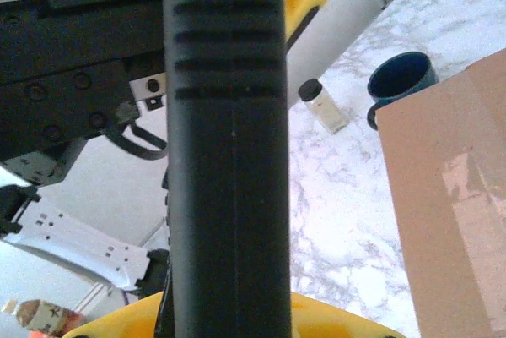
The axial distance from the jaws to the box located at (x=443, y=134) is 207 millimeters.
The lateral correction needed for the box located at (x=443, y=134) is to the right.
